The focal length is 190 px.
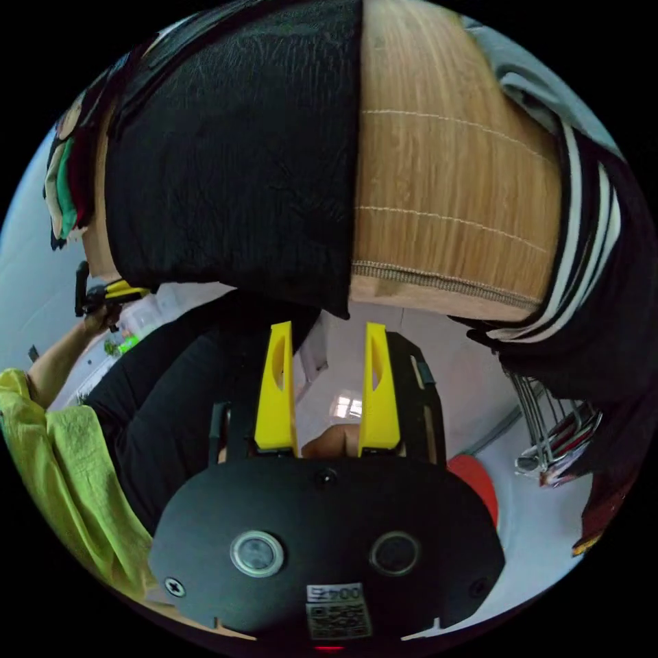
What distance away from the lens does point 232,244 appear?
11.4 cm

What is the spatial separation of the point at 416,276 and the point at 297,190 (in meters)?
0.076

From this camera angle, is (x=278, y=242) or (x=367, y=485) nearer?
(x=367, y=485)

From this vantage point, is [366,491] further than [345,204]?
No

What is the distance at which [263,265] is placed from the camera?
0.117 m

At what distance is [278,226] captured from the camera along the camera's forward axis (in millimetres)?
97

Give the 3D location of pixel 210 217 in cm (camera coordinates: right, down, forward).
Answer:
(-8.7, -8.4, 10.7)

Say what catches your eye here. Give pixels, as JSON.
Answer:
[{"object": "striped black-and-white garment", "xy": [582, 233]}, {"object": "lime-green cloth", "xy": [62, 452]}, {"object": "wire rack", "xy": [548, 432]}]

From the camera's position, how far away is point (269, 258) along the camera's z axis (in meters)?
0.112

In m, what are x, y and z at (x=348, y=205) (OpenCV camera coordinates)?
(0.009, -0.060, 0.078)

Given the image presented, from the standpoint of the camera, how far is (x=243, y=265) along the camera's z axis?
0.122 m

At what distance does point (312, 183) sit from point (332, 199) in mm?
15

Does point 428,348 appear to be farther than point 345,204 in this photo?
Yes

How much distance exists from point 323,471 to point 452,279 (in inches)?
3.89

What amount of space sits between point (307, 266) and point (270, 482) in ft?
0.341

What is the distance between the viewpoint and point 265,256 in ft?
0.366

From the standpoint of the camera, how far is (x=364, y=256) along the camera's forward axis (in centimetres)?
9.5

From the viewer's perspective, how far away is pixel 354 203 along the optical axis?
0.262 feet
